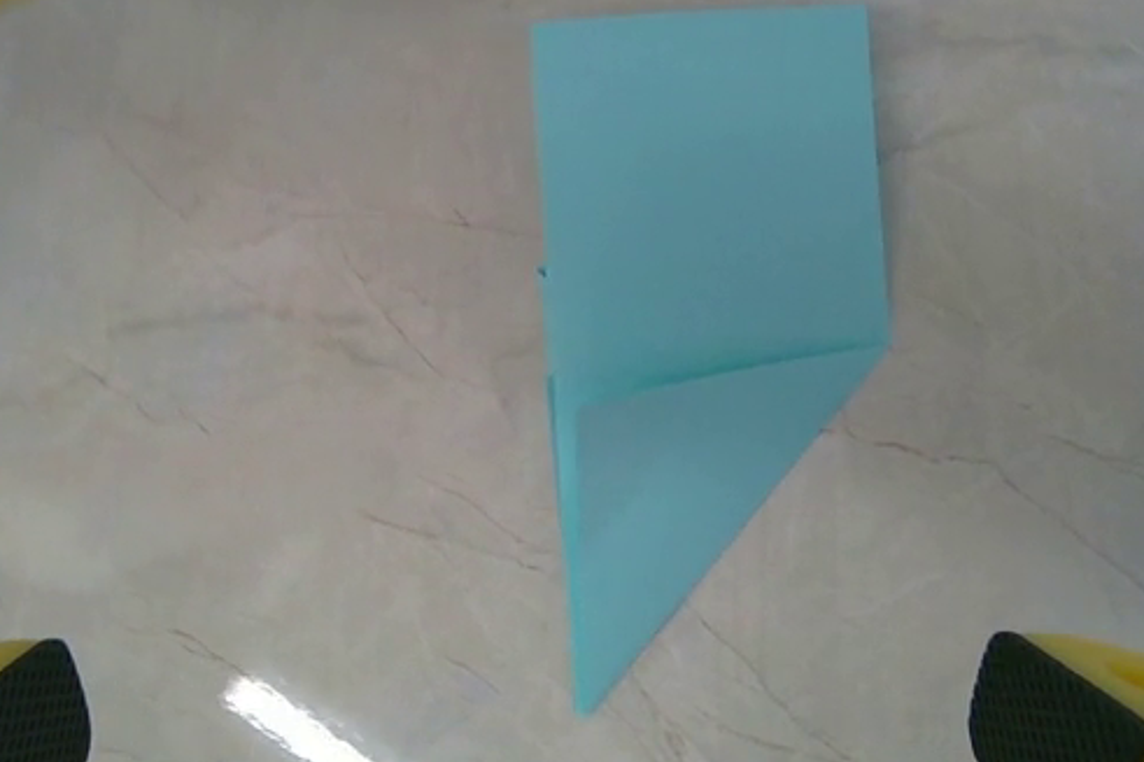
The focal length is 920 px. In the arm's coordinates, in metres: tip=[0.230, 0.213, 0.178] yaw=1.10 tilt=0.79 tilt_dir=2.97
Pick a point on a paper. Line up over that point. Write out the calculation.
Paper: at (707, 301)
Where the gripper would land: (706, 637)
Gap right in the image ≈ 0.007 m
Gap up in the image ≈ 0.089 m
Image right, in the arm's axes = (cos(yaw), sin(yaw)) = (cos(1.10), sin(1.10)) = (0.454, 0.891)
Image up, in the arm's axes = (-sin(yaw), cos(yaw)) = (-0.891, 0.454)
Move = gap right * image right + gap up * image up = 0.007 * (0.454, 0.891) + 0.089 * (-0.891, 0.454) = (-0.076, 0.047) m
Goal = tip + move = (0.230, 0.213) + (-0.076, 0.047) = (0.154, 0.260) m
Length of the move = sqrt((-0.076)^2 + 0.047^2) = 0.089 m
Already lined up (within 0.02 m)? 0.089 >= 0.02, so no
